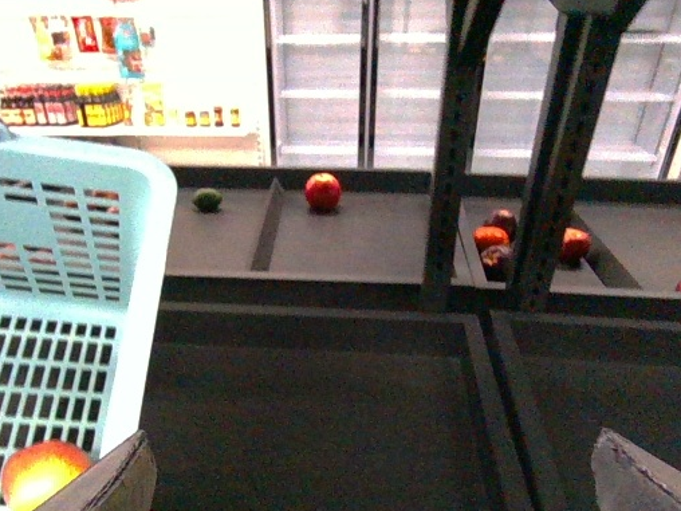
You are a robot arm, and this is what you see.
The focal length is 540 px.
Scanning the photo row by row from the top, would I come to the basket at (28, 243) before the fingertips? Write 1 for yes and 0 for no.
1
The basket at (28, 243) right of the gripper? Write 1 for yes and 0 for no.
0
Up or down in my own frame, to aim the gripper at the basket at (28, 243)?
down
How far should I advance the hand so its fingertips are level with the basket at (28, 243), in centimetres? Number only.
34.6
